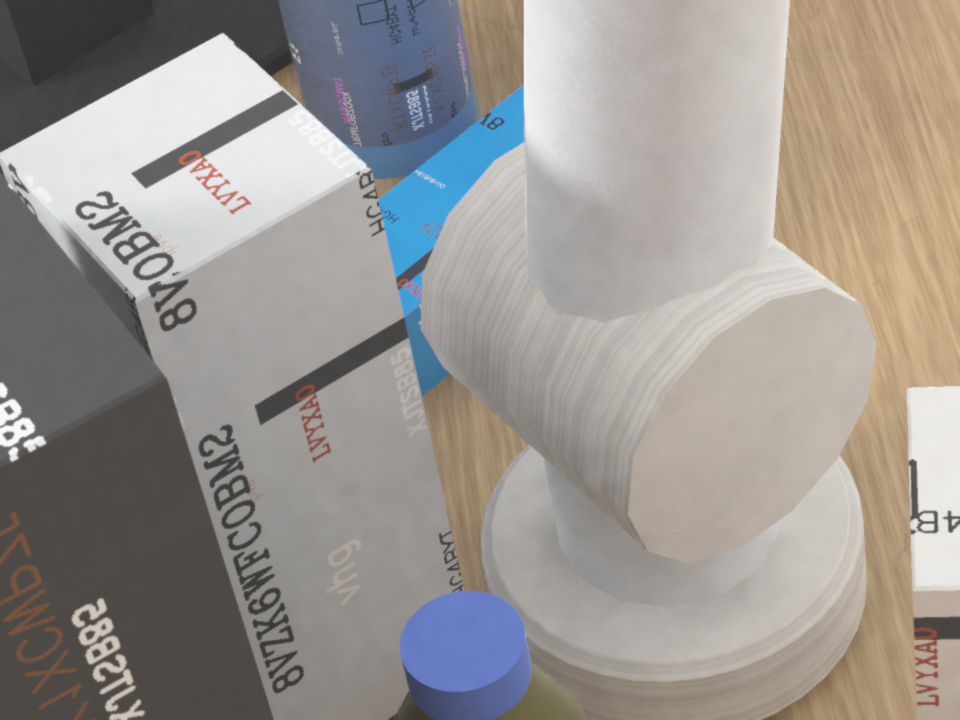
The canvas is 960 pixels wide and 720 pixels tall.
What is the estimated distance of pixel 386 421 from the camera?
75.8 centimetres

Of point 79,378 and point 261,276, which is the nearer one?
point 79,378

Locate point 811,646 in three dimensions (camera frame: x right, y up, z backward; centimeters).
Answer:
(9.4, -8.1, -80.7)

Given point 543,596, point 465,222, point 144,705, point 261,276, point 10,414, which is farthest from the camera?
point 543,596

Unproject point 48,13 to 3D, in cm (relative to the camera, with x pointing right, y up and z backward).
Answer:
(-15.6, 12.5, -103.3)

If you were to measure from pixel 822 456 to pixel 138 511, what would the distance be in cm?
29.0

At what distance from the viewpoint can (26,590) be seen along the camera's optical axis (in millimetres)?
526

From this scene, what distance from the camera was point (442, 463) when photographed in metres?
0.905

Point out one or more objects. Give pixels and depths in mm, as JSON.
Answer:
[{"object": "box", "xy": [265, 357], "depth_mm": 717}]

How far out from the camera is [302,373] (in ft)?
2.388

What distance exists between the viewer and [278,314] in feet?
2.332

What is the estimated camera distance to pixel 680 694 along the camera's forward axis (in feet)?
2.623

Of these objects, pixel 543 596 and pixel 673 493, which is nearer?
pixel 673 493

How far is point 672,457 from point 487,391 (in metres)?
0.065

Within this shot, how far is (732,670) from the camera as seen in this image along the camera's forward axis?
0.795 m

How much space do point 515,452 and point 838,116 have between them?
183mm

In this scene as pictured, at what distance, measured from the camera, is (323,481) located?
0.756 metres

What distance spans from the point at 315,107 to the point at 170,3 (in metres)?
0.108
